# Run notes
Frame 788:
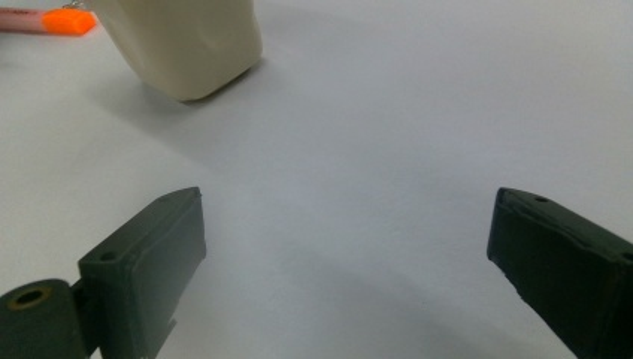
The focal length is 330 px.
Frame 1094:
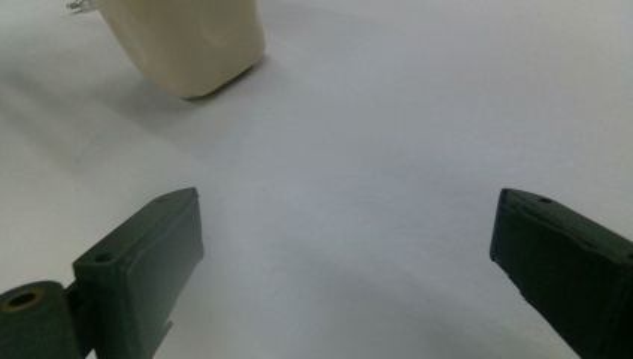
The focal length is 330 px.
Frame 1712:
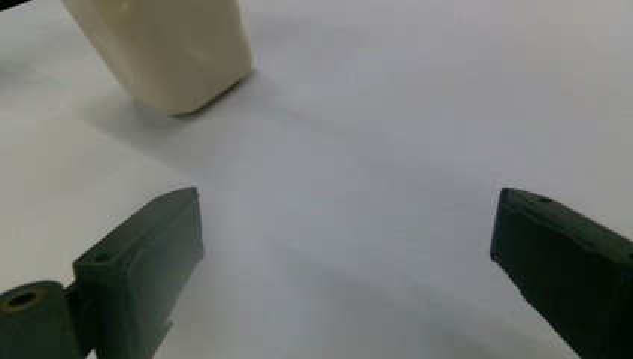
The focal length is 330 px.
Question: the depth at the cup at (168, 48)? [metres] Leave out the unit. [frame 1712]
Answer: 0.182

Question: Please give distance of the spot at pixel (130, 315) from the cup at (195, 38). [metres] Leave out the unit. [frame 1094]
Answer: 0.170

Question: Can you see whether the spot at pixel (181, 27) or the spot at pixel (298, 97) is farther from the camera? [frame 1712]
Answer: spot at pixel (298, 97)

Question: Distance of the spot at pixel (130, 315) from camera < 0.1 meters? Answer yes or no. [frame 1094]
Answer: yes

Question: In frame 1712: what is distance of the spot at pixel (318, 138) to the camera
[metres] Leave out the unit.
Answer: 0.190

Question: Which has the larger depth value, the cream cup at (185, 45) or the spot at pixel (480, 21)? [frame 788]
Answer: spot at pixel (480, 21)

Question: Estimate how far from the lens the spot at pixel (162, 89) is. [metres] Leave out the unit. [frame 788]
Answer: 0.215

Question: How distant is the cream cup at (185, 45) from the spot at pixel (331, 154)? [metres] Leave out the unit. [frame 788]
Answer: 0.108

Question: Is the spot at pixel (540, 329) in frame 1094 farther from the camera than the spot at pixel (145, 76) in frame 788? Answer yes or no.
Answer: no

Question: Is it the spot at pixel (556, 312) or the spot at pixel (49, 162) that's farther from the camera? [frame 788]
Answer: spot at pixel (49, 162)

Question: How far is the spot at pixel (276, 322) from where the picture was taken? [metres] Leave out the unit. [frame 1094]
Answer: 0.126

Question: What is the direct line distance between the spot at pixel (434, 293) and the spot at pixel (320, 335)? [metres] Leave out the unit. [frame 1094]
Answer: 0.047

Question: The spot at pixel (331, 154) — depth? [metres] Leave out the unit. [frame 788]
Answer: 0.181

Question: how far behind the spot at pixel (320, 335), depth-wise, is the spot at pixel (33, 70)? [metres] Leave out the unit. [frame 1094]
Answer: 0.152

